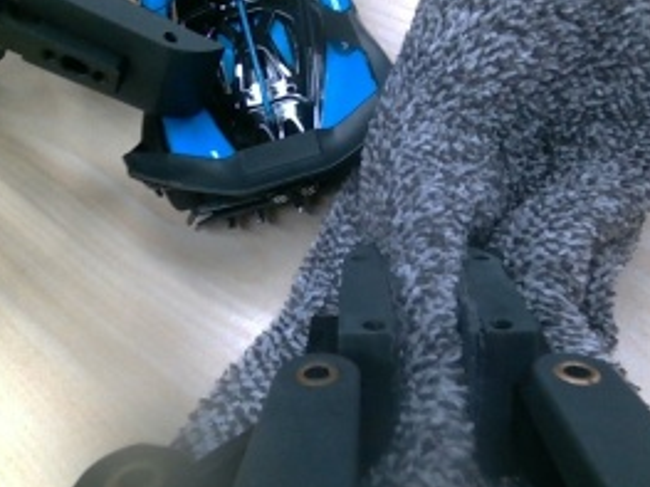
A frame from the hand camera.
what is distance of point x=604, y=236 to the camera
Report lengths in millimetres.
90 mm
I'm wondering how far the car @ x=255, y=60 is from the grey fuzzy cloth @ x=552, y=147. Report lengths in millimetres.
77 mm
Is the car @ x=255, y=60 in excess of 200 mm from the lens?
Nope
The grey fuzzy cloth @ x=552, y=147 — depth? Report lengths in millimetres.
95 mm
Along the viewing direction, how far away is point x=443, y=278? Report lengths in millimetres.
83 mm
Work out whether point x=394, y=389 or point x=352, y=228 is the more distant one.
Point x=352, y=228
Taking depth into account, what's the distance between point x=611, y=50 and point x=386, y=362? Report lengths in millimetres.
67 mm
